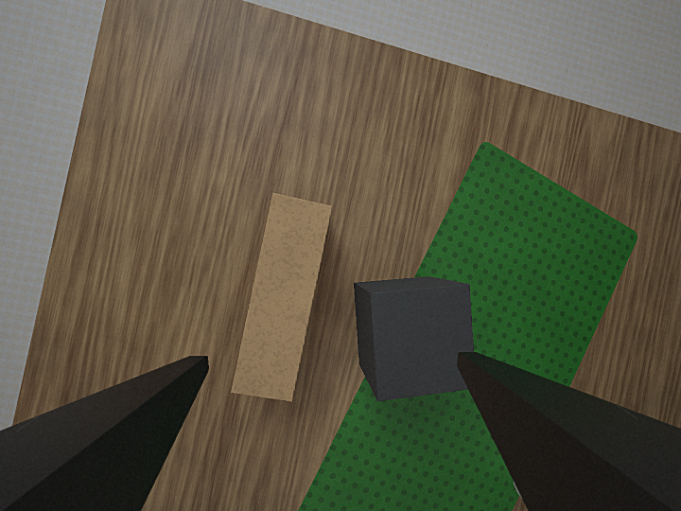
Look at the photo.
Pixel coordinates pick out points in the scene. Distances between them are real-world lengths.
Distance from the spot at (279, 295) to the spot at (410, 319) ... 12 cm
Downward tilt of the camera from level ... 83 deg
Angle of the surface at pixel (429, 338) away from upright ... 90 deg
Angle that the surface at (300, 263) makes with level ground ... 0 deg
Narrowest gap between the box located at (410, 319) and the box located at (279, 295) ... 5 cm
